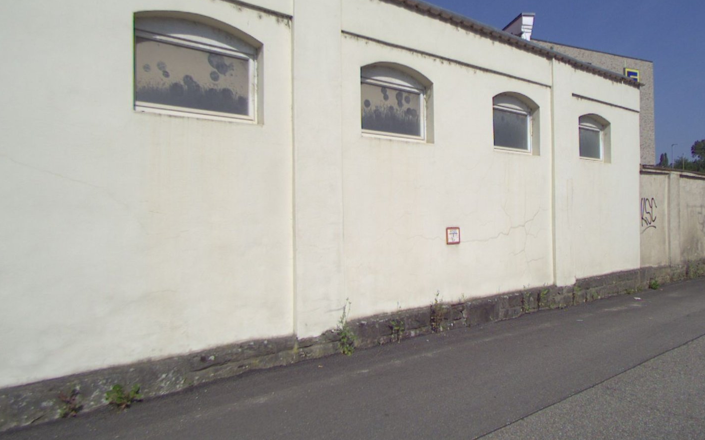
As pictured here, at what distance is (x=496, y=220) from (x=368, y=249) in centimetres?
231

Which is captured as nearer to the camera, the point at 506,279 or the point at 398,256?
the point at 398,256

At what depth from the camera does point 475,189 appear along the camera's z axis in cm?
672

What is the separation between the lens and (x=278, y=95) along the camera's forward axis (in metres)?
4.96

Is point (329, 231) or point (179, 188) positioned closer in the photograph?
point (179, 188)

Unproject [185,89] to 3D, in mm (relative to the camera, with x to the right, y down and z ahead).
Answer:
(-1502, -1132, 4553)

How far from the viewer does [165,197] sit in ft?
14.2

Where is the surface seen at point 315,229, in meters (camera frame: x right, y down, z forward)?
(-0.37, 0.09, 5.16)

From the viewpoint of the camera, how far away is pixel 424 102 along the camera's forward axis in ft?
20.9

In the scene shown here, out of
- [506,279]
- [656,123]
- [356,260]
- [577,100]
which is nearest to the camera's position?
[356,260]

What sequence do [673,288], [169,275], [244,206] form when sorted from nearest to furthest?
[169,275], [244,206], [673,288]

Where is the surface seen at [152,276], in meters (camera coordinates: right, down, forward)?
(-1.65, 0.45, 4.26)

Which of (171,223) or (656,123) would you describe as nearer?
(171,223)

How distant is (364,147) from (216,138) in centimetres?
169

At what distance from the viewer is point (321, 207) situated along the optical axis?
518cm

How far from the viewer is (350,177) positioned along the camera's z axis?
5498 millimetres

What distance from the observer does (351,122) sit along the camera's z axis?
549 centimetres

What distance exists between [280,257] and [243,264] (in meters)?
0.38

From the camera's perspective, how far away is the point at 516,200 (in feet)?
23.8

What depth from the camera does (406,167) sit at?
5.97 meters

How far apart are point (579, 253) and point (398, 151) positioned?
428 cm

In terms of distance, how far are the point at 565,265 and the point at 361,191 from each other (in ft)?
13.8

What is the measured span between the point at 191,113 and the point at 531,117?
5400 mm
